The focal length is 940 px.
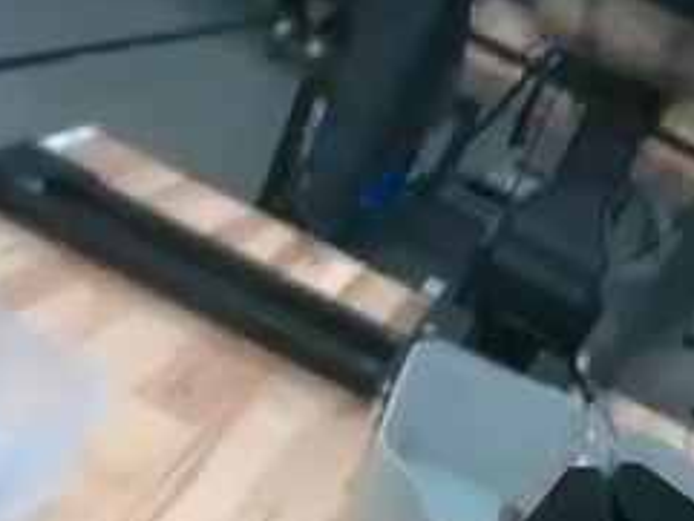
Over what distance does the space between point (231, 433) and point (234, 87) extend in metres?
3.725

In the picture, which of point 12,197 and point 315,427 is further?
point 12,197

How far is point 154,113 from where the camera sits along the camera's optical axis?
3.555 metres

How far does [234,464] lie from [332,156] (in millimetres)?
385

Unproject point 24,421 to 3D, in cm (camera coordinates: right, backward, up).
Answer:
(-15.6, -49.2, -8.1)

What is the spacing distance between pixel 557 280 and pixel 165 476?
24.7cm

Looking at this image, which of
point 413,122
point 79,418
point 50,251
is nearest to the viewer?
point 413,122

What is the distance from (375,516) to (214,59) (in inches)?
161.60

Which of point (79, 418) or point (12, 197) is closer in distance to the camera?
point (79, 418)

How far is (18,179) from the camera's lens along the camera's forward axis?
70.7 cm

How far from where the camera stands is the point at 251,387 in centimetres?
60.6

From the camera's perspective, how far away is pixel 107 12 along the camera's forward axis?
441.2 centimetres

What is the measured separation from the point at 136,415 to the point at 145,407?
0.011 m

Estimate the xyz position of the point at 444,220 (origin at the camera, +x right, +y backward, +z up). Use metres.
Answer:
(0.315, -2.958, 0.126)

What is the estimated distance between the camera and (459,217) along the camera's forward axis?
299.9 centimetres

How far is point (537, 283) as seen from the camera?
1.830ft

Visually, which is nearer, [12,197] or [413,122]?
[413,122]

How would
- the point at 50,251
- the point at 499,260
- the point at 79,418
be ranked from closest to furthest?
the point at 79,418 → the point at 499,260 → the point at 50,251

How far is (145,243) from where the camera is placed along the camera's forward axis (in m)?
0.690

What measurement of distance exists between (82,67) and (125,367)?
10.832 feet

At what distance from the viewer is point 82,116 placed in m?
3.305

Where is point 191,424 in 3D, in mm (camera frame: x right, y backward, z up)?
(-86, -554, -95)

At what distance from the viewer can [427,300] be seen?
0.785 meters
